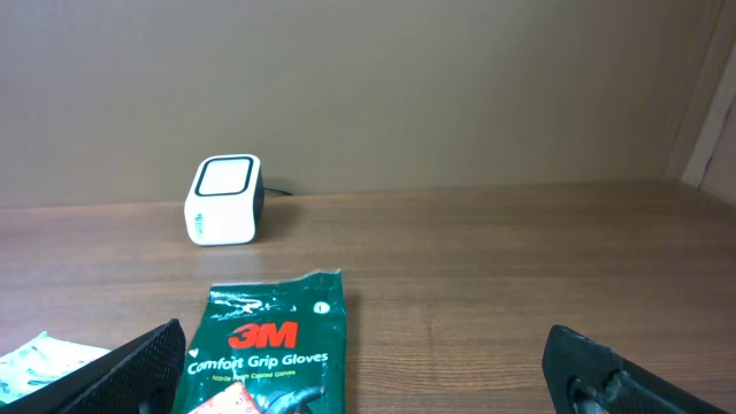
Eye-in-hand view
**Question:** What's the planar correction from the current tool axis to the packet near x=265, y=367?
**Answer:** 7.9 centimeters to the left and 16.5 centimeters down

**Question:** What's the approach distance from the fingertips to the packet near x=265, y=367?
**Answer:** about 14.0 centimeters

